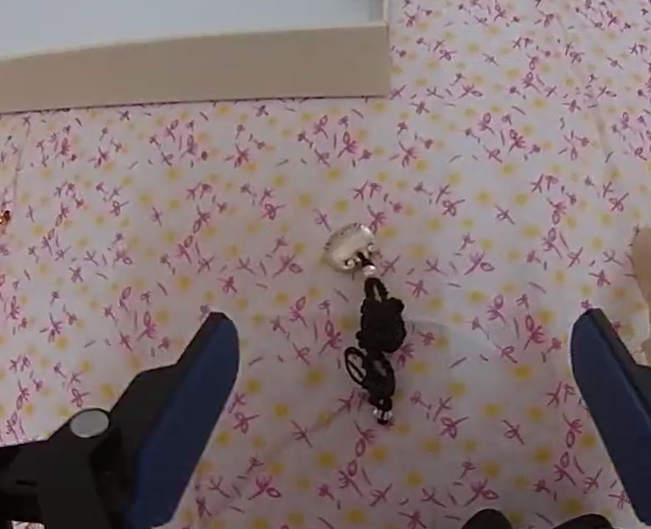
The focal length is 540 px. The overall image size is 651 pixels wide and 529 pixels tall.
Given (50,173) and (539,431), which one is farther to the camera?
(50,173)

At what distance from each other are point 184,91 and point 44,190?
0.066 m

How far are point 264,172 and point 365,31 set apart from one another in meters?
0.056

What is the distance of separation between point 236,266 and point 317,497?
71mm

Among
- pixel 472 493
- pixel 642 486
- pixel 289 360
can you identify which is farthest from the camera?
pixel 289 360

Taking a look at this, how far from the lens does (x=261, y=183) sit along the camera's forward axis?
173mm

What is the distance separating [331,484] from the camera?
0.134m

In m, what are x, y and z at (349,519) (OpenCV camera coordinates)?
(0.004, 0.067, 0.130)

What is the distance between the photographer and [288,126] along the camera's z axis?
0.180 metres

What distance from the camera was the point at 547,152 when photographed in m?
0.163

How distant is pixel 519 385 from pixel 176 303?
0.333 feet

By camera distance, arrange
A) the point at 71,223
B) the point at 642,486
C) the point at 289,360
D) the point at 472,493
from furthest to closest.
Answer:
the point at 71,223 → the point at 289,360 → the point at 472,493 → the point at 642,486

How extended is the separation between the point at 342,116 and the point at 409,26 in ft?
0.169

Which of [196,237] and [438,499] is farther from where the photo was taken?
[196,237]

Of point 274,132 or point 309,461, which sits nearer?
point 309,461

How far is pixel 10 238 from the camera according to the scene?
0.582ft

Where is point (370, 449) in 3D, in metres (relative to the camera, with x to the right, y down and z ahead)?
(0.011, 0.049, 0.136)

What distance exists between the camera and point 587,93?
0.170 metres

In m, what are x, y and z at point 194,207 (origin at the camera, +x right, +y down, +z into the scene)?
(-0.043, -0.018, 0.172)

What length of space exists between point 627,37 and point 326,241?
0.490 ft

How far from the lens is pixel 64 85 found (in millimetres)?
183

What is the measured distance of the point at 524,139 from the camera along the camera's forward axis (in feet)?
0.545

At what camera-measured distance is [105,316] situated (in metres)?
0.161
